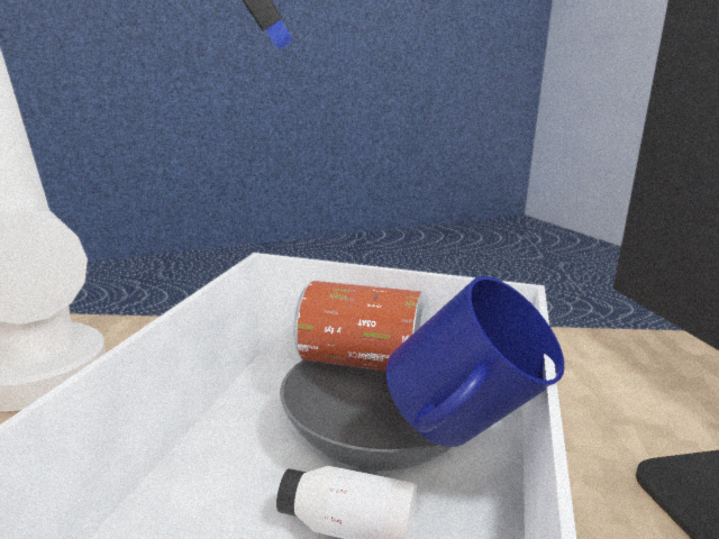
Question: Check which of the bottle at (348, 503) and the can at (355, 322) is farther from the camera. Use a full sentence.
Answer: Checking the bottle at (348, 503) against the can at (355, 322), the farther from the camera turns out to be the can.

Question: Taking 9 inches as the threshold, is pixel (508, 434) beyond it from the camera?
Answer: Yes.

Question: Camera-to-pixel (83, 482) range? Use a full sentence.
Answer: Relative to the camera, pixel (83, 482) sits at a depth of 14.8 inches.

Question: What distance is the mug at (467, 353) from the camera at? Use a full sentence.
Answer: The image puts the mug at (467, 353) at a depth of 14.3 inches.

